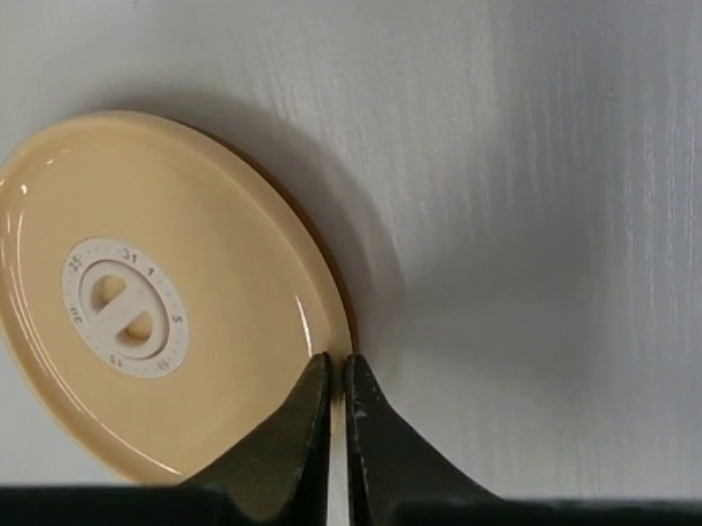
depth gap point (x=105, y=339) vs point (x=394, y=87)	5.0 centimeters.
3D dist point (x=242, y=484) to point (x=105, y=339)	12.0 centimeters.
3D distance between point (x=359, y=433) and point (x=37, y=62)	13.6 centimeters.
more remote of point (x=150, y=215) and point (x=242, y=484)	Point (x=150, y=215).
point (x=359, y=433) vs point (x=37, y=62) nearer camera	Point (x=359, y=433).
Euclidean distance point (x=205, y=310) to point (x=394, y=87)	7.3 centimeters.
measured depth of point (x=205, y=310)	16.1 centimeters.
